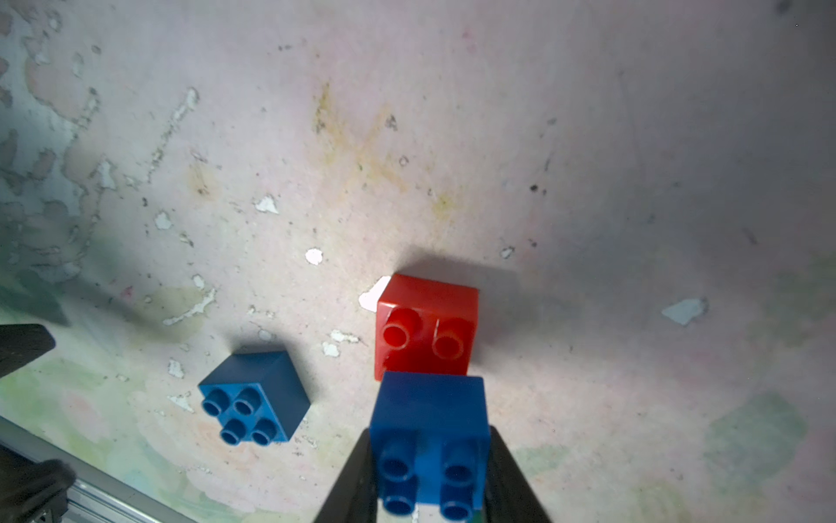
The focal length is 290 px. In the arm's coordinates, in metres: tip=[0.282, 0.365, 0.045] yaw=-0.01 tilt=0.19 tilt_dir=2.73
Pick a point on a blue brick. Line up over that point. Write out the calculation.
Blue brick: at (427, 408)
Where the gripper would land: (423, 437)
Error right in the image ≈ 0.003 m
Error up in the image ≈ 0.020 m
Image right, in the arm's axes = (cos(yaw), sin(yaw)) = (cos(-0.01), sin(-0.01)) = (1.000, -0.010)
Image up, in the arm's axes = (-sin(yaw), cos(yaw)) = (0.010, 1.000)
Move = error right × image right + error up × image up = 0.003 × (1.000, -0.010) + 0.020 × (0.010, 1.000) = (0.003, 0.020) m
New position = tip + move = (0.282, 0.365) + (0.003, 0.020) = (0.285, 0.385) m
Distance to move = √(0.003² + 0.020²) = 0.02022 m
Already lined up (within 0.02 m)? 0.02022 ≥ 0.02, so no
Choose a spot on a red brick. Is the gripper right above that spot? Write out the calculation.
Red brick: at (427, 328)
Where the gripper would land: (423, 437)
Error right in the image ≈ 0.000 m
Error up in the image ≈ 0.033 m
Image right, in the arm's axes = (cos(yaw), sin(yaw)) = (cos(-0.01), sin(-0.01)) = (1.000, -0.010)
Image up, in the arm's axes = (-sin(yaw), cos(yaw)) = (0.010, 1.000)
Move = error right × image right + error up × image up = 0.000 × (1.000, -0.010) + 0.033 × (0.010, 1.000) = (0.000, 0.033) m
New position = tip + move = (0.282, 0.365) + (0.000, 0.033) = (0.282, 0.398) m
Distance to move = √(0.000² + 0.033²) = 0.033 m
Lined up (within 0.02 m)? 0.033 ≥ 0.02, so no
